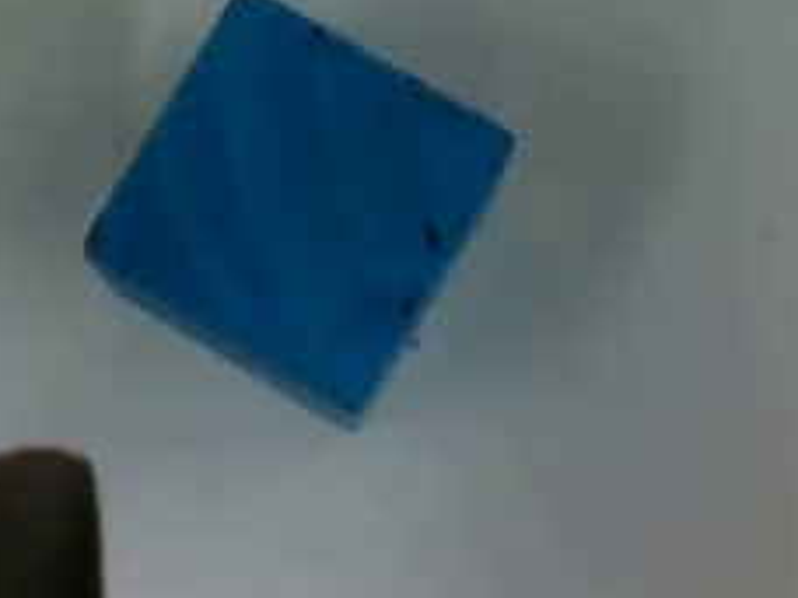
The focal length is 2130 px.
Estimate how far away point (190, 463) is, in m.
0.363
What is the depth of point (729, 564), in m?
0.353
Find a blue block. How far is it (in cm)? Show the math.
Pixel: (292, 215)
Opposite edges: (214, 344), (383, 62)
Size in the image = sqrt((383 - 214)**2 + (344 - 62)**2) = 329 px
Actual size ~ 5.1 cm
Distance from the camera = focal length * actual size / size in the image = 2130 * 5.1 / 329 = 33.0 cm
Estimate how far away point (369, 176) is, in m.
0.325
